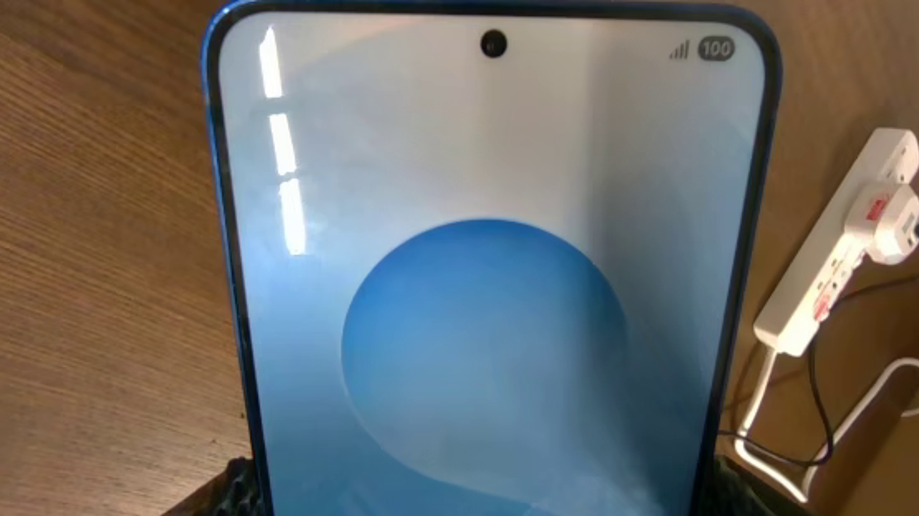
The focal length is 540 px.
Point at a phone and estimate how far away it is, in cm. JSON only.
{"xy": [492, 157], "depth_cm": 7.4}
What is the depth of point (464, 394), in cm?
8.5
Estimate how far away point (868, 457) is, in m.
0.73
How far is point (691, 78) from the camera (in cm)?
7.0
